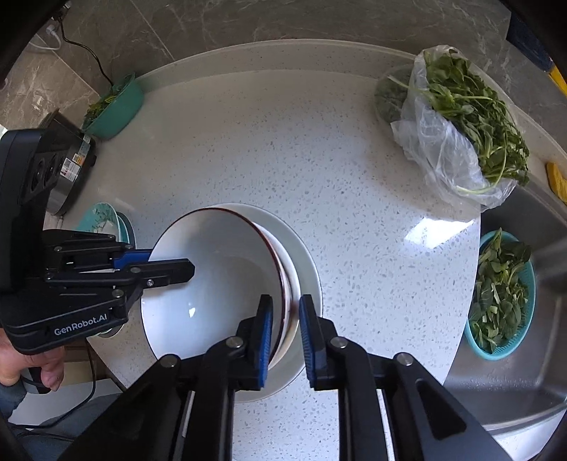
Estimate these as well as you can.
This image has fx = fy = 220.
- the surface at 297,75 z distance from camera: 10.3 inches
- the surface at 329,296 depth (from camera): 7.1 inches
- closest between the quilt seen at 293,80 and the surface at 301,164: Not in view
